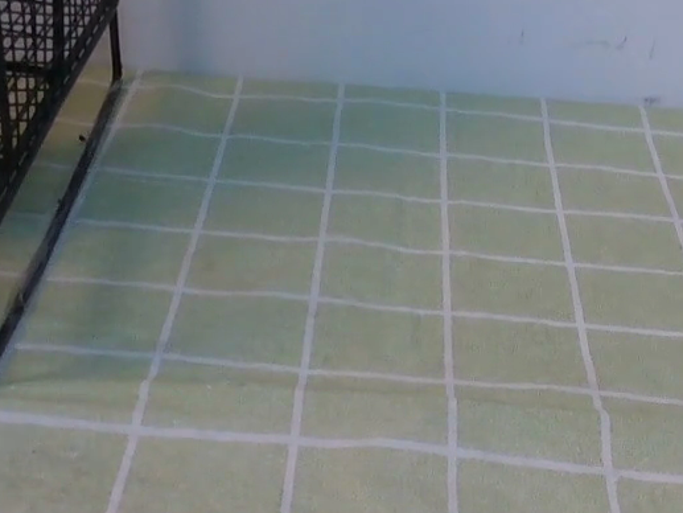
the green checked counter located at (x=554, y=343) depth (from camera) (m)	0.424
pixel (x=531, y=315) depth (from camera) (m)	0.439
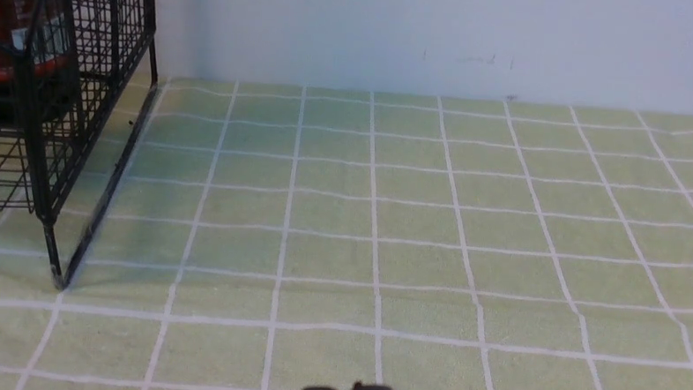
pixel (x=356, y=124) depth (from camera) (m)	0.554
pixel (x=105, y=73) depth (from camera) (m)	0.482
